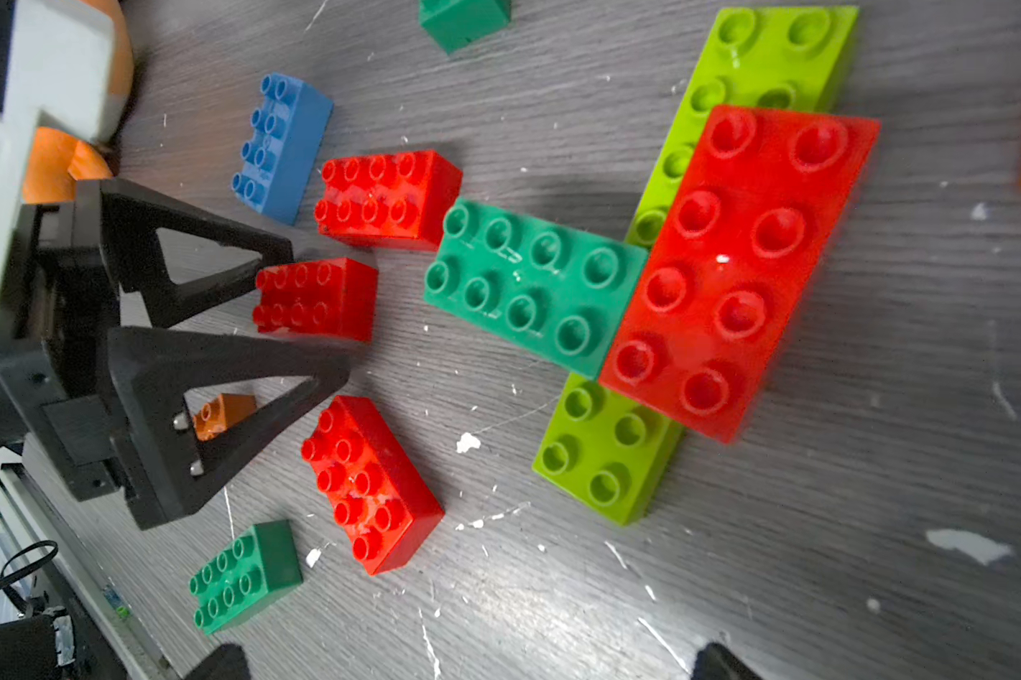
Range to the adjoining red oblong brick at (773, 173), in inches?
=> That's 3.9 in.
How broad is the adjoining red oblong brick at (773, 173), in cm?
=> It's about 3.1 cm across.
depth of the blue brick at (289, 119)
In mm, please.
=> The blue brick at (289, 119) sits about 244 mm away.
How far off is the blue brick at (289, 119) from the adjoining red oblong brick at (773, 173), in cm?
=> Looks like 22.8 cm.
